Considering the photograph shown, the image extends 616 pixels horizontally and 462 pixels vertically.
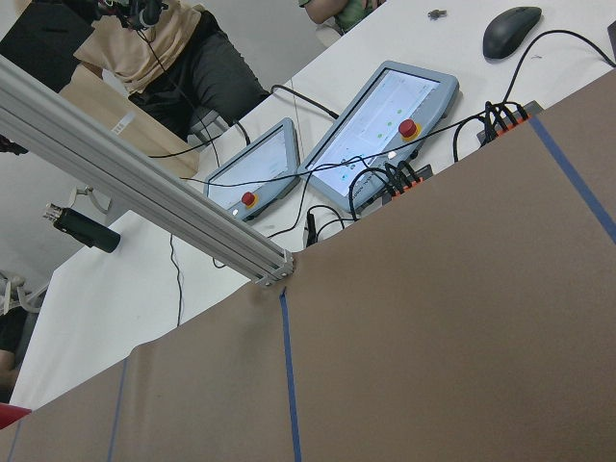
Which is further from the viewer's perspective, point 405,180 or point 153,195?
point 405,180

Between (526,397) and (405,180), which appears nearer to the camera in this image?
(526,397)

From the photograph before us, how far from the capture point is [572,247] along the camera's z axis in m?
0.43

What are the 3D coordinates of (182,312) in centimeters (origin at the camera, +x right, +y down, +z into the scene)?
(-28.5, 18.6, 100.2)

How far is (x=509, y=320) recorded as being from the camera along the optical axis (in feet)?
1.44

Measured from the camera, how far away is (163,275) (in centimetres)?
113.8

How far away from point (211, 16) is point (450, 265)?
55.64 inches

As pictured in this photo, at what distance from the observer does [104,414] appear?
2.659 feet

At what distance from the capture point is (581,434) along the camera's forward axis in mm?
358

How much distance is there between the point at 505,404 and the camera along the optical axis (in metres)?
0.40

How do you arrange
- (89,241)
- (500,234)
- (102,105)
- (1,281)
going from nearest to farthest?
1. (500,234)
2. (102,105)
3. (89,241)
4. (1,281)

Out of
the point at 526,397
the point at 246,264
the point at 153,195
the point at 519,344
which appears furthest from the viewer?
the point at 246,264

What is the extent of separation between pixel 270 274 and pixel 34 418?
0.73 metres

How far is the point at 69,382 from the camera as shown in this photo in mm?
1175

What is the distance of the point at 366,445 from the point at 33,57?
42.38 inches

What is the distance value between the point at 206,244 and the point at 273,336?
16.1 cm

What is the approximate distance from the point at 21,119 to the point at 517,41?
28.57 inches

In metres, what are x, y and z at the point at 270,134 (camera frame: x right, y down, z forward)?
(-0.092, -0.229, 1.067)

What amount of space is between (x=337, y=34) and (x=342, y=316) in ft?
3.70

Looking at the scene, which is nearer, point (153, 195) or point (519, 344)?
point (519, 344)

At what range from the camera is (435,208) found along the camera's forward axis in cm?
55.9

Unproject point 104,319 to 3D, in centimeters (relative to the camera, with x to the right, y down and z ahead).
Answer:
(-56.6, 24.8, 123.0)

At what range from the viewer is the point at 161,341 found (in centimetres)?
80.4
